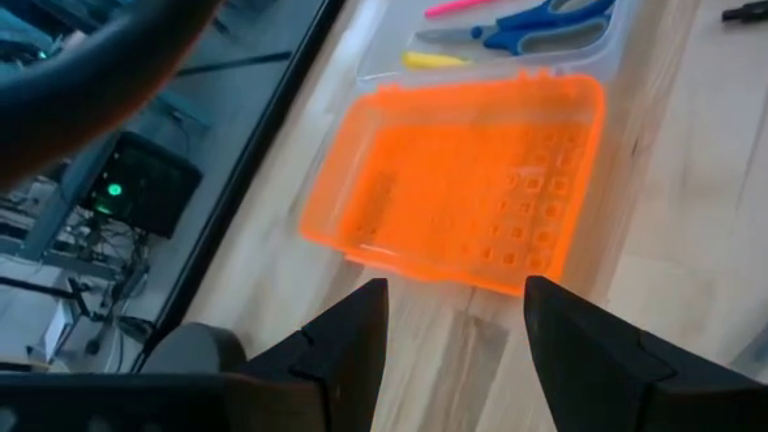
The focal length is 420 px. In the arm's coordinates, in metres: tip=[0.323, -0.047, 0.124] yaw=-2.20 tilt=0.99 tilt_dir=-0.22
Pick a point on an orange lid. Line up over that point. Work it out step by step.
Orange lid: pixel (455, 182)
Going straight down, the gripper lands at: (584, 381)
Gap right in the image: about -0.063 m
Gap up in the image: about 0.142 m
Image right, in the arm's axes = (cos(yaw), sin(yaw)) = (cos(-2.20), sin(-2.20)) = (-0.589, -0.808)
Image up, in the arm's axes = (-sin(yaw), cos(yaw)) = (0.808, -0.589)
Move = gap right * image right + gap up * image up = -0.063 * (-0.589, -0.808) + 0.142 * (0.808, -0.589) = (0.152, -0.033) m
Goal = tip + move = (0.323, -0.047) + (0.152, -0.033) = (0.475, -0.080) m
Length of the move = sqrt(0.152^2 + (-0.033)^2) = 0.156 m
Lined up already (within 0.02 m)? 0.156 >= 0.02, so no
